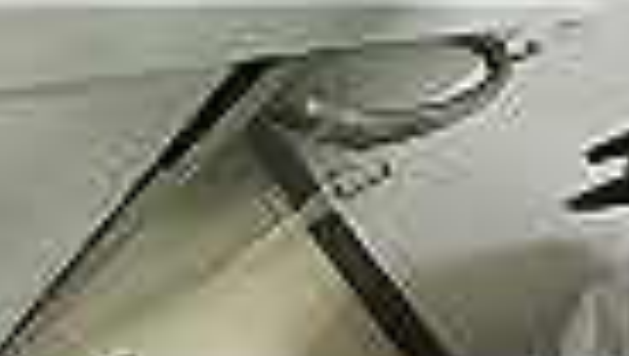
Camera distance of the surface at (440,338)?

1.57 m

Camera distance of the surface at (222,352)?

1.28 m

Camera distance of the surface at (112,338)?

1.12 m

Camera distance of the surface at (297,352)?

1.41 m

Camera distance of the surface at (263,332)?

1.39 m

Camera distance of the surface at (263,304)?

1.44 m

